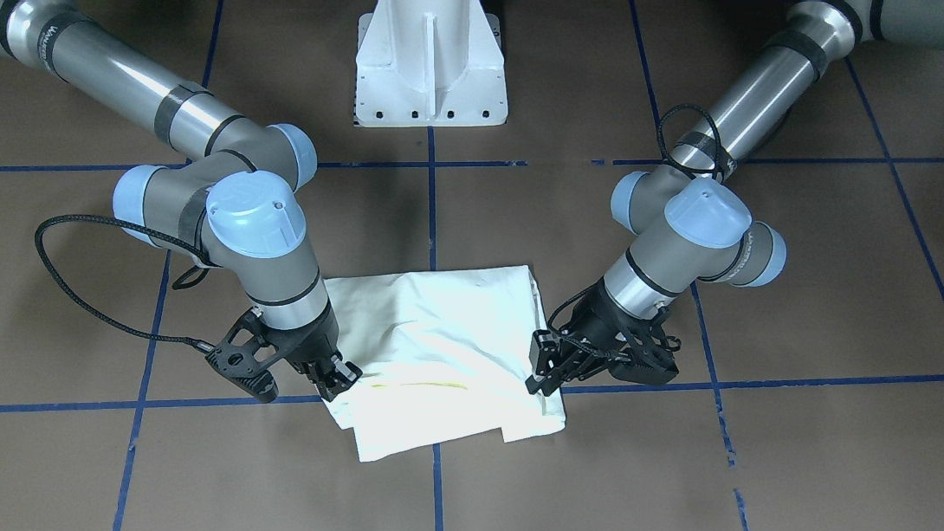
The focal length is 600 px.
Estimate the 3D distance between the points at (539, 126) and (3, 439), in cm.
92.0
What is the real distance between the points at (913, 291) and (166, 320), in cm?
113.2
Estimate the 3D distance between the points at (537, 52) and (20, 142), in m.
0.895
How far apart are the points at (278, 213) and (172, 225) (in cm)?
11.5
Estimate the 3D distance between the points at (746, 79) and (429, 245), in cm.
48.8
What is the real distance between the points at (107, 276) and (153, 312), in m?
0.098
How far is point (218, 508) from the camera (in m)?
0.757
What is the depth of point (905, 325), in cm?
91.4
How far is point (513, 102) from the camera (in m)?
1.055
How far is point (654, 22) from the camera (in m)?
1.172
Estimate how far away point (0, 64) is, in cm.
104.5
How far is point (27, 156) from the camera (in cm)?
96.8
